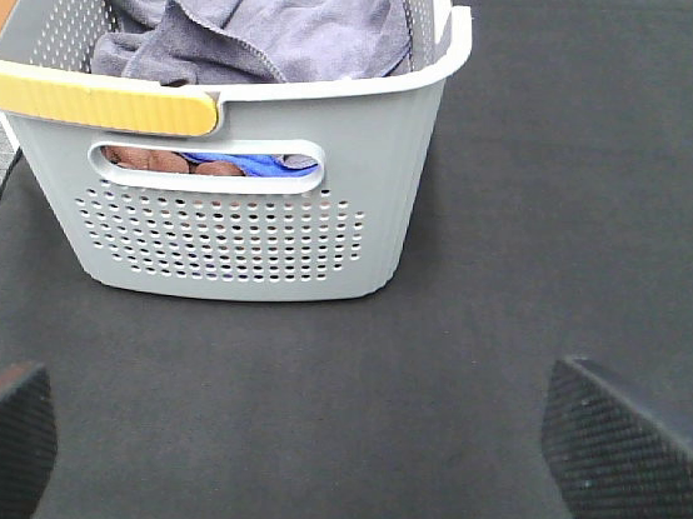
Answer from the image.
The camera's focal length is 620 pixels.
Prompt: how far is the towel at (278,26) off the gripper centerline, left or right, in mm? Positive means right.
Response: -11

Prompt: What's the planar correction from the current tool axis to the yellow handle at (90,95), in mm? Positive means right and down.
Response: [-91, -35]

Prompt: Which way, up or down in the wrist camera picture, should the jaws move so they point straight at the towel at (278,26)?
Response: up

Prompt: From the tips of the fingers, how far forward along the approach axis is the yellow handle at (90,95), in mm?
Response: 185

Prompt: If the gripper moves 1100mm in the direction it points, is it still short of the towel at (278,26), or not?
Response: No.

